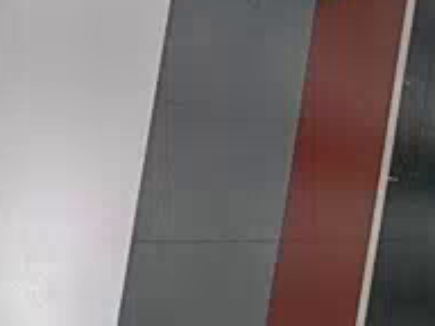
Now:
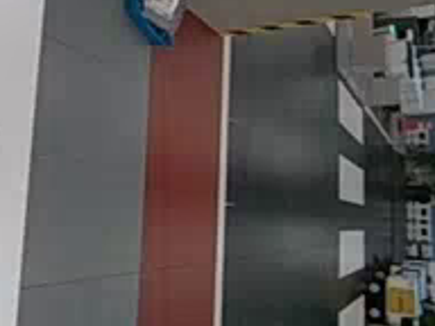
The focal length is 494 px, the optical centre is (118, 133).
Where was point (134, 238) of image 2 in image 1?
[276, 204]
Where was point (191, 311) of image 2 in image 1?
[333, 290]
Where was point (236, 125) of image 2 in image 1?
[413, 89]
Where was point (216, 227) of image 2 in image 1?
[373, 203]
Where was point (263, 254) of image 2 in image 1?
[429, 240]
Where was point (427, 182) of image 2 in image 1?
out of view
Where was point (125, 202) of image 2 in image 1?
[270, 164]
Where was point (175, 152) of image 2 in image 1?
[334, 115]
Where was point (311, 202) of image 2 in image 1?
out of view
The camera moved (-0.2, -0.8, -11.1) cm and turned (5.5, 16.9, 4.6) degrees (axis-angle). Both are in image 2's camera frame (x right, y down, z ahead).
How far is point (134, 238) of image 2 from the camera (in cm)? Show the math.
Same point in image 1: (276, 204)
Lens distortion: small
With the camera's turn undone = (276, 204) rotated by (-5.5, -16.9, -4.6) degrees = (133, 242)
Parallax in y = 242 - 238 = 4 px, too small to triangulate
Estimated depth ≈ 208.7 cm
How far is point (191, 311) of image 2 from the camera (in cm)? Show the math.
Same point in image 1: (333, 290)
Lens distortion: small
With the camera's turn undone = (333, 290) rotated by (-5.5, -16.9, -4.6) degrees = (192, 317)
Parallax in y = 317 - 311 = 6 px, too small to triangulate
Estimated depth ≈ 252.0 cm
